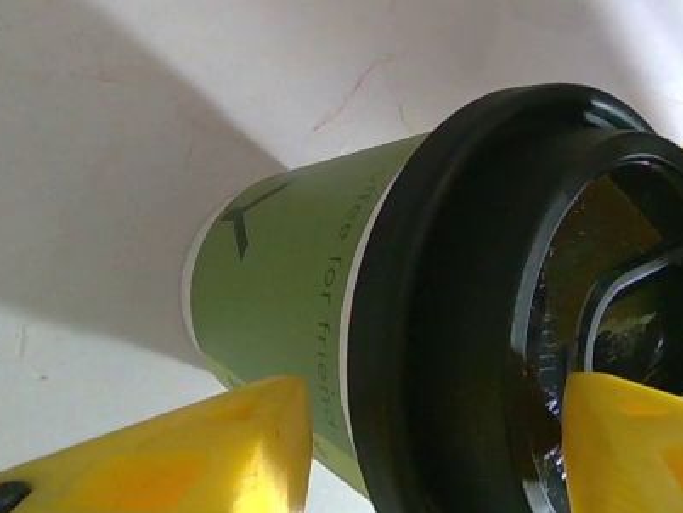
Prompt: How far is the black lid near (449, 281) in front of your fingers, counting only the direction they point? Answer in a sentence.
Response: Along the tool axis, the black lid near (449, 281) sits beyond the tool tip by 0.7 centimeters.

